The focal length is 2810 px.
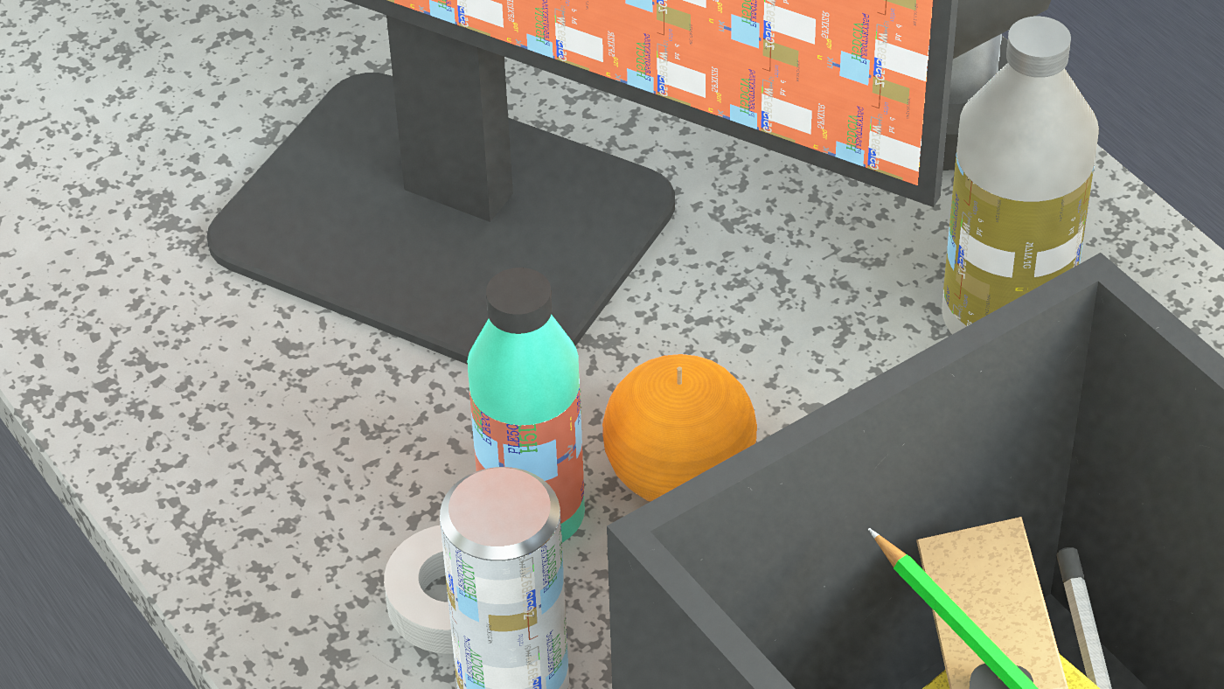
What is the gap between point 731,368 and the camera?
146.9 cm

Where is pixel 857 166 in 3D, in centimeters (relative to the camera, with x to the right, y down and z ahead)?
(11.8, -8.5, 134.8)

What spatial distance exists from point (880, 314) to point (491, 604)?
344mm

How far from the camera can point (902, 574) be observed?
116.2cm

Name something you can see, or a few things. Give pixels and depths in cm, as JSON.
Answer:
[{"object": "monitor", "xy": [551, 198], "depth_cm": 154.5}, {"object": "bottle", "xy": [1018, 177], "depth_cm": 137.6}]

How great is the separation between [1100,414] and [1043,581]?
0.130 m

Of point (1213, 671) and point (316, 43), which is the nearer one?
point (1213, 671)

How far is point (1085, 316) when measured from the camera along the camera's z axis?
1214mm

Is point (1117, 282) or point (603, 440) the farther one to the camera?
point (603, 440)

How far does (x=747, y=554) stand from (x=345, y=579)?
0.929 feet

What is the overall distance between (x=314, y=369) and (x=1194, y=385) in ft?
1.641

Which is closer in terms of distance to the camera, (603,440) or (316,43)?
(603,440)

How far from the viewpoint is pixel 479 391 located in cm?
131.7

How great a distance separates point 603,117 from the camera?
1.604m

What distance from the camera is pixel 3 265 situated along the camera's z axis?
5.027 ft

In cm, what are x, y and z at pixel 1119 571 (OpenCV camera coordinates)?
(23.4, 10.5, 129.5)

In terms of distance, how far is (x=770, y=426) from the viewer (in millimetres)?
1441

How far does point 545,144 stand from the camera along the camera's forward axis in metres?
1.574
